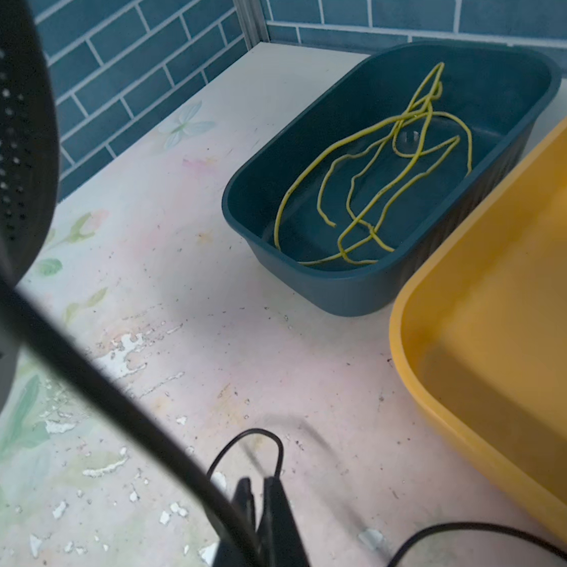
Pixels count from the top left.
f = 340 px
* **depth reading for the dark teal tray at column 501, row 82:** 277 mm
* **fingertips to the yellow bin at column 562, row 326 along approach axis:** 116 mm
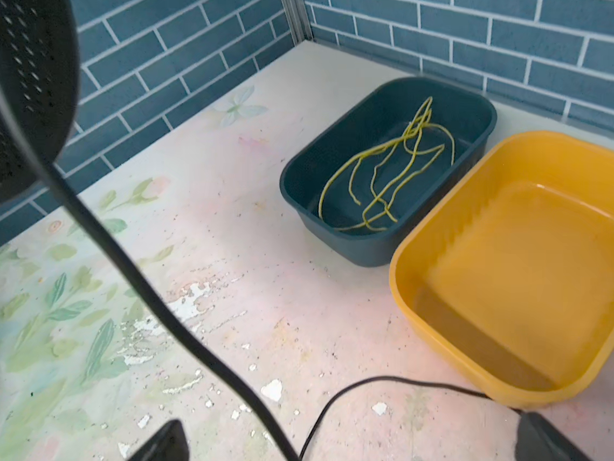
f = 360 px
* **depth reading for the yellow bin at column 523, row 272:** 354 mm
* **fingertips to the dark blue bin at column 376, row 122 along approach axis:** 440 mm
